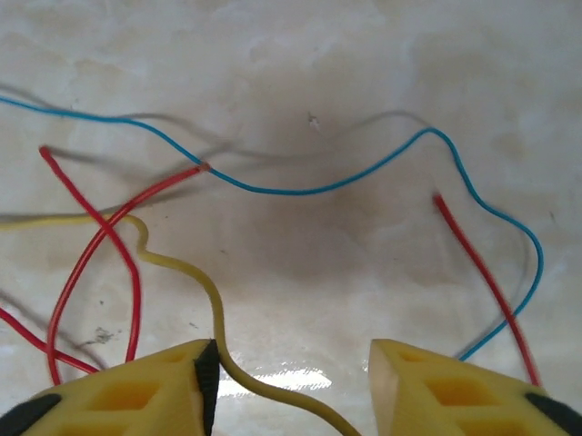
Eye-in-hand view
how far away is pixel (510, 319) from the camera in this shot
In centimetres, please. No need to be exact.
15 centimetres

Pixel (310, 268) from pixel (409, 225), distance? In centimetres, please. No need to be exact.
4 centimetres

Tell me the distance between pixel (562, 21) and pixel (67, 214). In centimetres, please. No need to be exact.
22 centimetres

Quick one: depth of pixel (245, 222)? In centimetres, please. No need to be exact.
15 centimetres

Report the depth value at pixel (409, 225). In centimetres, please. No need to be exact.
15 centimetres

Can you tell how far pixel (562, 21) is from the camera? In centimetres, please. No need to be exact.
14 centimetres

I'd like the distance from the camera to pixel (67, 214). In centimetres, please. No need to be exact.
15 centimetres

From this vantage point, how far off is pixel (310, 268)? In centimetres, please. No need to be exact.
15 centimetres

